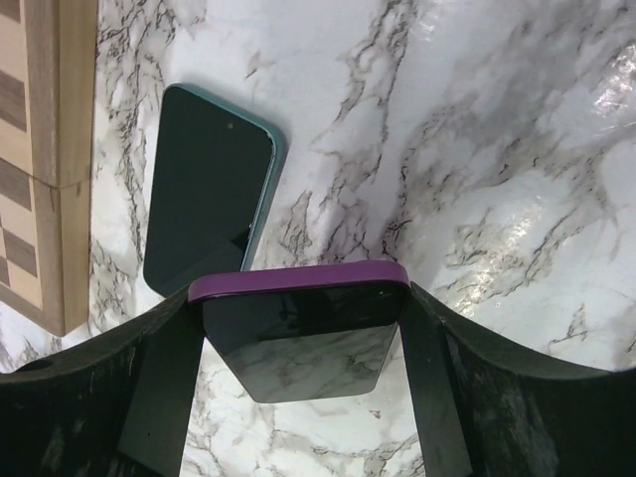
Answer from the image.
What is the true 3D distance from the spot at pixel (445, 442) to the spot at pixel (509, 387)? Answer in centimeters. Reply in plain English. They're about 4.2 cm apart.
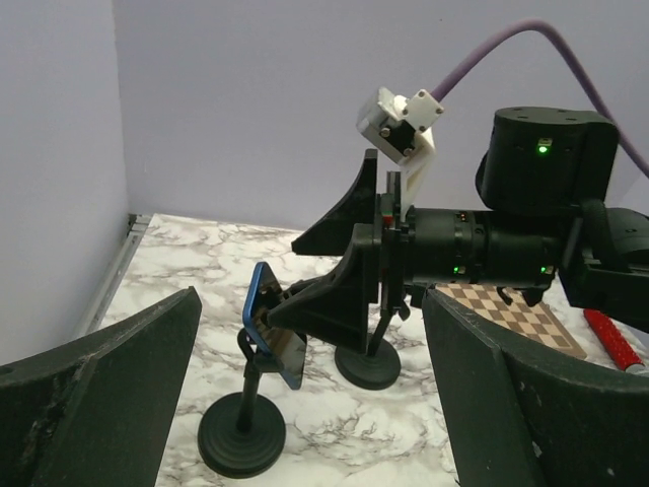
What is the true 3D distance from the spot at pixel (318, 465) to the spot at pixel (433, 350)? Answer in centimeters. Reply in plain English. They're about 45.0 cm apart.
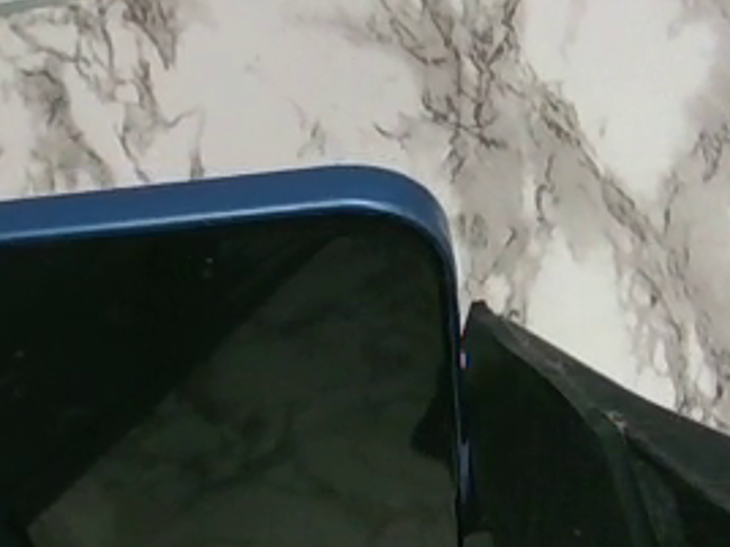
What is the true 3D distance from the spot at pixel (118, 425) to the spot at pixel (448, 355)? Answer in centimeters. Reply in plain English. They're about 4.4 cm apart.
